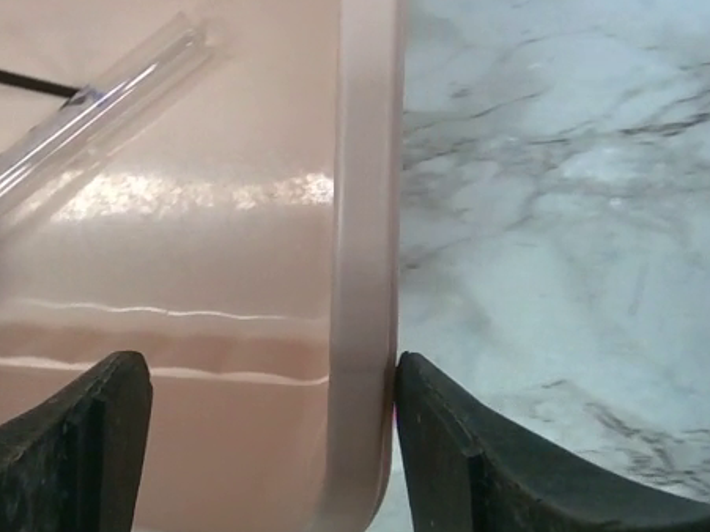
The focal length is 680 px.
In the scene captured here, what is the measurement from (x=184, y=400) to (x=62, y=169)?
4.71 inches

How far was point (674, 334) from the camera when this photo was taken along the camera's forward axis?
0.274 metres

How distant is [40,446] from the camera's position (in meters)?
0.087

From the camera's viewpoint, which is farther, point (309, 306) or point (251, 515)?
point (309, 306)

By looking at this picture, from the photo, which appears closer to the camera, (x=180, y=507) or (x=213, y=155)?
(x=180, y=507)

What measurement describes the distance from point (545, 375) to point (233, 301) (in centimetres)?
13.0

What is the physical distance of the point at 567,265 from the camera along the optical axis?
0.903 feet

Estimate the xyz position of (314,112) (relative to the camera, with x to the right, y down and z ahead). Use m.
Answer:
(-0.017, -0.060, 0.268)

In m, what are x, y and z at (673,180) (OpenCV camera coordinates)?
(0.118, -0.032, 0.267)

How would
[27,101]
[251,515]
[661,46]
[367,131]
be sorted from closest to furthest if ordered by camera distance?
[367,131] < [251,515] < [661,46] < [27,101]

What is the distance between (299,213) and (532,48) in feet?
0.357

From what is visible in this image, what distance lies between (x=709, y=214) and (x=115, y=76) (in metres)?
0.239

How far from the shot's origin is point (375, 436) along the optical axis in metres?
0.144

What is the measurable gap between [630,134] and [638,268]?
5.1 cm

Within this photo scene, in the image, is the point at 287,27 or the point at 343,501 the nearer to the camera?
the point at 343,501

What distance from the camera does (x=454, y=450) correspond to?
92 millimetres

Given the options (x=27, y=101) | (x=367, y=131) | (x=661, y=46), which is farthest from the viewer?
(x=27, y=101)

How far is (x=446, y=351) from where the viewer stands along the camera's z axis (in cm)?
28.5

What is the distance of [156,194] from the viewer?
27.9 cm

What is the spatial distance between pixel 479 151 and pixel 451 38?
0.045 m

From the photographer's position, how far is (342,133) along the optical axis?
137 millimetres

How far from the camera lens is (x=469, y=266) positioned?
280 mm

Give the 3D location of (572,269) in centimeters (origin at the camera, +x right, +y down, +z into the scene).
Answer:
(8.4, 0.2, 27.5)
